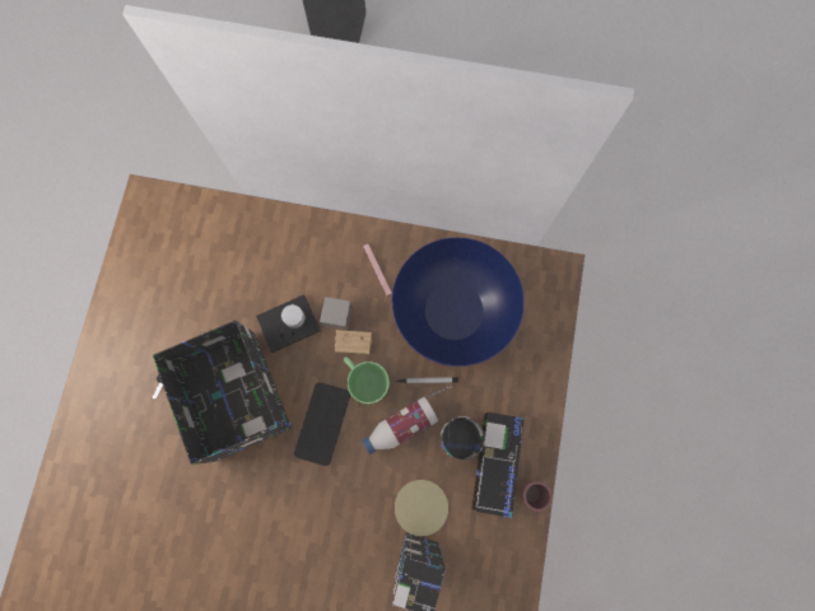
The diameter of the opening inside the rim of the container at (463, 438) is 2.8 inches.
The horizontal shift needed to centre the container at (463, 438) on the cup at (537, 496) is 6.4 inches.
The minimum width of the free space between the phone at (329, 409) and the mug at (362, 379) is 0.3 inches.
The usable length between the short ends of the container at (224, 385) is 7.7 inches.
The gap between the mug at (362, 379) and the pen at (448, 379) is 0.6 inches.
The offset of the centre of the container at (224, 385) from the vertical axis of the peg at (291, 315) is 7.2 inches.
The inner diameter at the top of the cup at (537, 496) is 1.6 inches.
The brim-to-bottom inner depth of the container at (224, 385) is 5.1 inches.
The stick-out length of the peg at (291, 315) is 1.1 inches.
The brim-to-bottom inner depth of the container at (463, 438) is 3.7 inches.
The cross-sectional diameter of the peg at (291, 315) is 1.5 inches.
